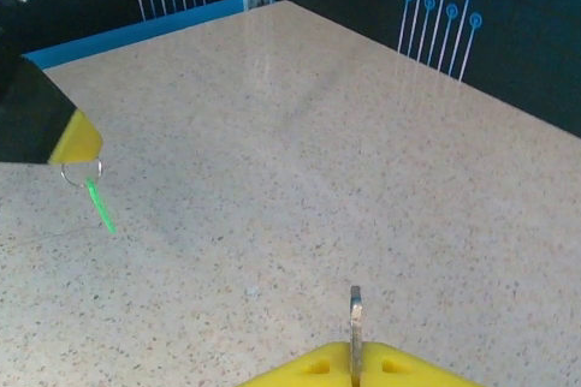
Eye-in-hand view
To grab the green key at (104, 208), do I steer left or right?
left

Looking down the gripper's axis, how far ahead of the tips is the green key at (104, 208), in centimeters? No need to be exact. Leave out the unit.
31

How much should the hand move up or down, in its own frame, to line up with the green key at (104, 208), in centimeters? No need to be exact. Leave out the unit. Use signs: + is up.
-13

